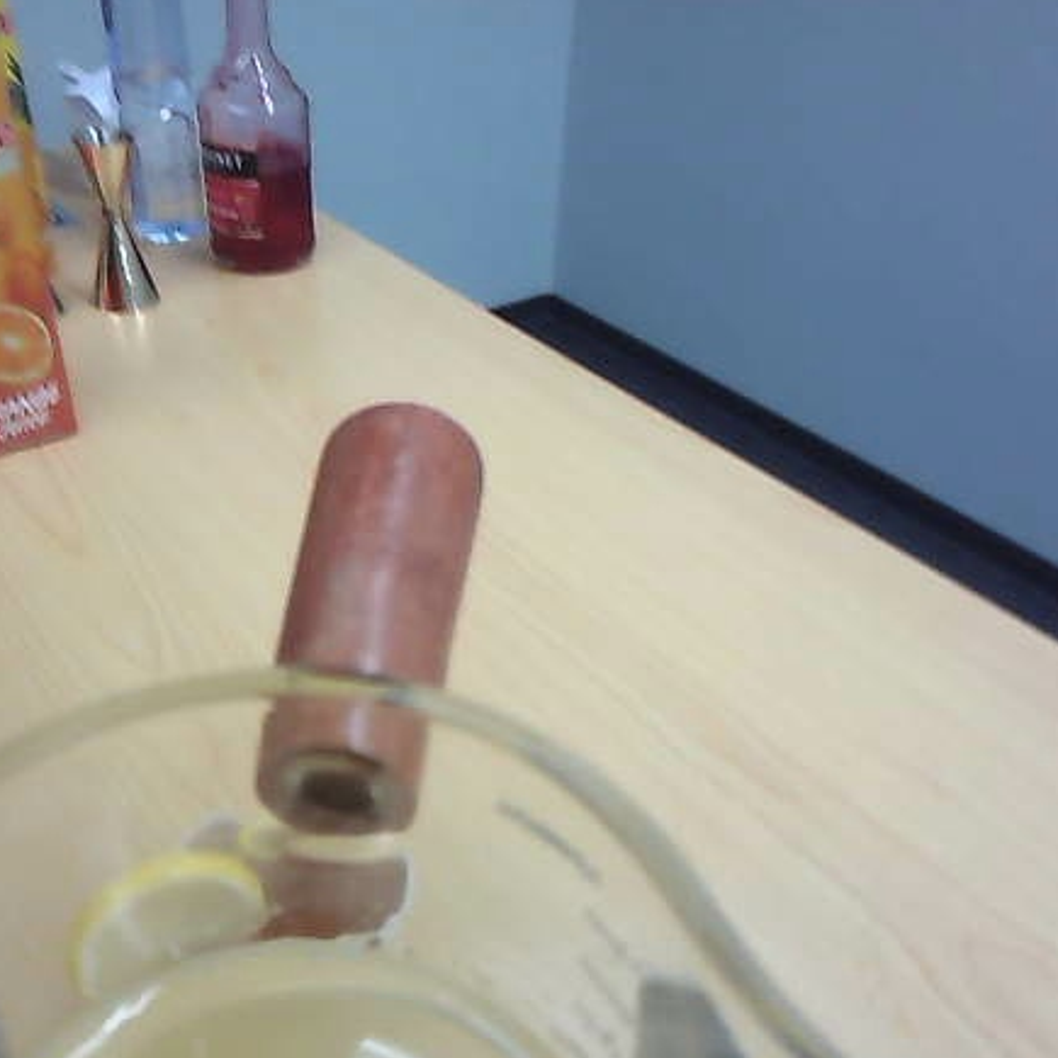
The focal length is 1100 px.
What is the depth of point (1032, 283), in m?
1.472
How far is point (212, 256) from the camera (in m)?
0.927
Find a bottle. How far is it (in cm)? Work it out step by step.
Location: (254, 110)
Edge pixels: (203, 132), (307, 127)
Span in pixels = √((307 - 203)² + (132 - 127)²) = 104 px
True span ≈ 7.9 cm
Distance from the camera = focal length · true span / span in pixels = 1100 · 7.9 / 104 = 83.6 cm
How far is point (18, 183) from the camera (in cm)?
60.0
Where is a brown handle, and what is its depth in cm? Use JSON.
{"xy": [400, 475], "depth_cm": 10.7}
